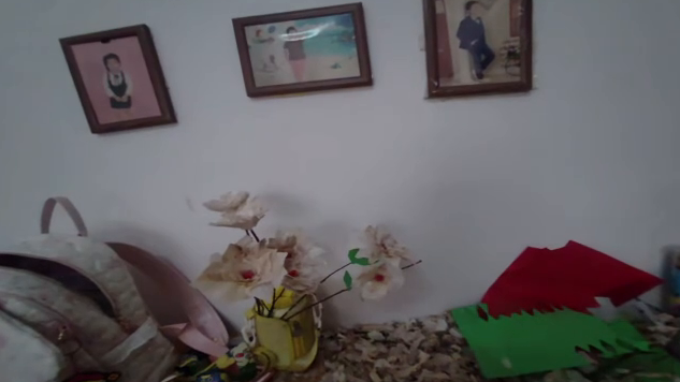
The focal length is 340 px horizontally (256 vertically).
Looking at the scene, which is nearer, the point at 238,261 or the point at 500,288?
the point at 238,261

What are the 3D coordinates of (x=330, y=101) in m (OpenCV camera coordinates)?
(-0.014, -0.191, 0.544)

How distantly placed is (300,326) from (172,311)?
0.884 ft

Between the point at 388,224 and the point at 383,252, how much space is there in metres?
0.17

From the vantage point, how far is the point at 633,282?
1.758ft

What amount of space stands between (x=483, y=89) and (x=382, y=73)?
0.518ft

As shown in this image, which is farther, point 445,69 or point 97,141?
point 97,141

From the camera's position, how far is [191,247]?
2.104ft

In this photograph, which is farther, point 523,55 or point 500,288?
point 500,288

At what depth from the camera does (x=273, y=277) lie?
1.054ft

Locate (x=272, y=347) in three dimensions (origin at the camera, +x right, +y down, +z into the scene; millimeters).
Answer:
(-101, 319, 512)

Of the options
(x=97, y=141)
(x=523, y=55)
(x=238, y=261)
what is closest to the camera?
(x=238, y=261)

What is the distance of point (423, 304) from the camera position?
589mm

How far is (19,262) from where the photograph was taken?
54.3 cm

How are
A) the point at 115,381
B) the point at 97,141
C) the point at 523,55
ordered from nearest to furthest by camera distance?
the point at 115,381 → the point at 523,55 → the point at 97,141

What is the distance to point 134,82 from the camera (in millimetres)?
584

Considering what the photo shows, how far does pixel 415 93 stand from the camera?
0.52 meters

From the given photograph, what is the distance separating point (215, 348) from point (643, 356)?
25.32 inches

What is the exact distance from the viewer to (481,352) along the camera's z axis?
1.531 ft

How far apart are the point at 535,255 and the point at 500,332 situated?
0.18m

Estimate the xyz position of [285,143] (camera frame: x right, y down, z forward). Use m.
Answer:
(-0.089, -0.104, 0.568)

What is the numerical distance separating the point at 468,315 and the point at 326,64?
1.931 ft

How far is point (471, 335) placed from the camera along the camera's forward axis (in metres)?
0.50
